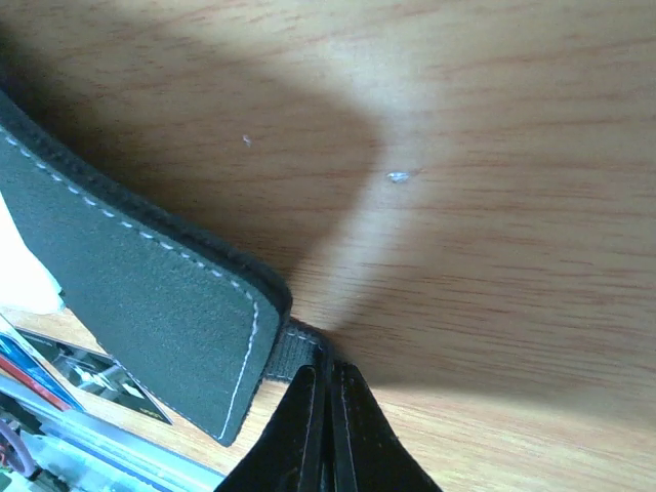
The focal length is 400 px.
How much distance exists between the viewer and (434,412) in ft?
0.30

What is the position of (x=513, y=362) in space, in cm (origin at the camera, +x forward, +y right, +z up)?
(7.1, 3.3, -2.1)

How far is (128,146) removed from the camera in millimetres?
77

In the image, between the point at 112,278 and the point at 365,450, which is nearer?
the point at 365,450

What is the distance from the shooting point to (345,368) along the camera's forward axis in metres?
0.09

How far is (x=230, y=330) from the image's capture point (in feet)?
0.25

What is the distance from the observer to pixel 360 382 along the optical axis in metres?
0.08

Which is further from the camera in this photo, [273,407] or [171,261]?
[273,407]

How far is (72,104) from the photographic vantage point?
76mm

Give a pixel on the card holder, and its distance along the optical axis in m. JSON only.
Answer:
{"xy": [154, 298], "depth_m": 0.081}

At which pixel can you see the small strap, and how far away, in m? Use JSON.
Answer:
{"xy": [292, 355], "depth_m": 0.093}

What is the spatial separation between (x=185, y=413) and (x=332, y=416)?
7.0 centimetres

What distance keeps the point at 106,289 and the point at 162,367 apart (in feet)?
0.09

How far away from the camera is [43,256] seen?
0.10 metres

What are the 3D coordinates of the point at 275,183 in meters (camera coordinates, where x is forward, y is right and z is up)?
(0.068, -0.008, 0.010)

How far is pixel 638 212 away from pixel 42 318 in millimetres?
210

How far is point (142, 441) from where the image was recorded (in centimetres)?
26.8

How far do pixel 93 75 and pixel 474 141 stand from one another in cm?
6.4

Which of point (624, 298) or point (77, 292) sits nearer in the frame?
point (624, 298)
